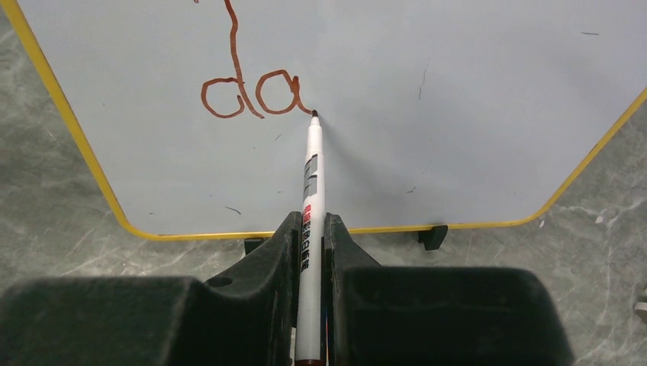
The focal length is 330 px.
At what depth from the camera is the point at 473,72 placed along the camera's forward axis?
18.5 centimetres

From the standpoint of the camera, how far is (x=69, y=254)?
26.0cm

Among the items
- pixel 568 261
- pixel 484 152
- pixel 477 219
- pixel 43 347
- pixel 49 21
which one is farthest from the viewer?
pixel 568 261

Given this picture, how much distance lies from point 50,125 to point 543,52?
0.357 m

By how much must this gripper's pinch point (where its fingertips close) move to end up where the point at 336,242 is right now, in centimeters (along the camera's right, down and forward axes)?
(0.8, 0.1, -4.1)

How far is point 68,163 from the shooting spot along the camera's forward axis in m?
0.267

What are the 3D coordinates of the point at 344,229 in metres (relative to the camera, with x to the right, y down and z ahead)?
(0.006, 0.018, 0.124)

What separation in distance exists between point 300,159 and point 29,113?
0.766 ft

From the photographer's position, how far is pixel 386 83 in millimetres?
183

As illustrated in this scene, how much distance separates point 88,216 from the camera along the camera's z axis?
0.265 m

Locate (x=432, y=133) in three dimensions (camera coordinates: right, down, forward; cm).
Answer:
(6.6, -3.1, 21.3)

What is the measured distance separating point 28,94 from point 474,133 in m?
0.346

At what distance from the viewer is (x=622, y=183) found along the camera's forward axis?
0.375 meters

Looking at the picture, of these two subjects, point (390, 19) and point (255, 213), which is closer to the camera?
point (390, 19)

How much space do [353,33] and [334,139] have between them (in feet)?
0.216

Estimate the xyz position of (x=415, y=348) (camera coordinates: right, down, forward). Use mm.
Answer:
(8, 15, 30)

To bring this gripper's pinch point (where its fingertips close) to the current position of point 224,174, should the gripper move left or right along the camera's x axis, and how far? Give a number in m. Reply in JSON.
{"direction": "left", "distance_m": 0.063}

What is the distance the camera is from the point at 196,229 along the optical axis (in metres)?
0.251

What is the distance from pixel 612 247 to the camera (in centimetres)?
36.2

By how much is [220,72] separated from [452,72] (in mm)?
125

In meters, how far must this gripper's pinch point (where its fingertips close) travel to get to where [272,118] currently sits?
0.074

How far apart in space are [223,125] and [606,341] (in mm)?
436

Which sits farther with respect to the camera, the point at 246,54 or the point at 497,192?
the point at 497,192

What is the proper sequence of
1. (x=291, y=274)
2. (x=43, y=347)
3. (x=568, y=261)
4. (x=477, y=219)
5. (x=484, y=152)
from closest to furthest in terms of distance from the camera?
(x=43, y=347), (x=291, y=274), (x=484, y=152), (x=477, y=219), (x=568, y=261)

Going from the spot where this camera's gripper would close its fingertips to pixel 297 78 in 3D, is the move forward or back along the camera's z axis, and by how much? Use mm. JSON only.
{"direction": "forward", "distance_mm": 25}

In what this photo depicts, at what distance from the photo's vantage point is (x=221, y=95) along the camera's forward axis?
6.94 inches

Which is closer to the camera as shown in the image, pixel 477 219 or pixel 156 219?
pixel 156 219
